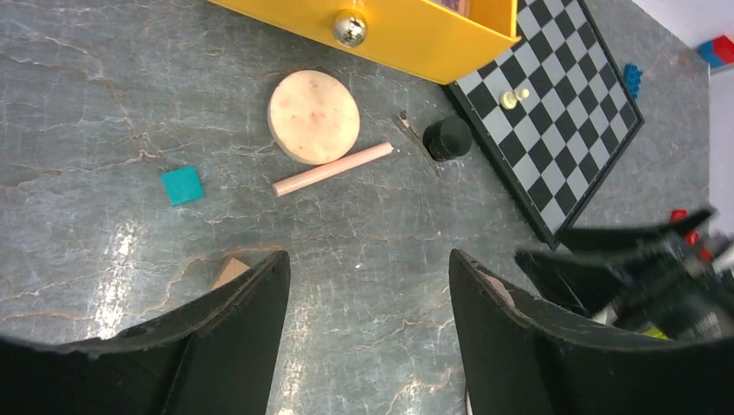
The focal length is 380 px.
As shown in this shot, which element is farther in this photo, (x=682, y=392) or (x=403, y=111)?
(x=403, y=111)

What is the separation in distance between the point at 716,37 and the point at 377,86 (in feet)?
2.604

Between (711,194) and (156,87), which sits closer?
(156,87)

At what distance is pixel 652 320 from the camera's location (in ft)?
0.830

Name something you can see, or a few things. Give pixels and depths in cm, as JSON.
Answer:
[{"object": "counter", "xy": [121, 251], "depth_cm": 28.7}, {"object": "teal cube", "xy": [183, 185], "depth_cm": 28.7}]

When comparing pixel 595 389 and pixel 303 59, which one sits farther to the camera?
pixel 303 59

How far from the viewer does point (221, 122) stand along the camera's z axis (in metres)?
0.327

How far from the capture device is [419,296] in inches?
15.94

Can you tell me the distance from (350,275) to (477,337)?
0.272 metres

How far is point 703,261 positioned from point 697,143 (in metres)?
0.676

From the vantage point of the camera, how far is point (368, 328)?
37.5 cm

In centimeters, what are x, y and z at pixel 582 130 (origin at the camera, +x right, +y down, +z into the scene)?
(29.7, -11.0, 52.5)

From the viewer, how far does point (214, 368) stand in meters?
0.076

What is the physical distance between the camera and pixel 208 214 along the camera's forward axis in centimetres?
31.6

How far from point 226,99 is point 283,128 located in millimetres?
55

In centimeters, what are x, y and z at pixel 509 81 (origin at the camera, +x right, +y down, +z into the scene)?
(17.0, -15.9, 46.5)

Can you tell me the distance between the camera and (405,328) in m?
0.394

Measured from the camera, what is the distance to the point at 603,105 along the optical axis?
553 mm
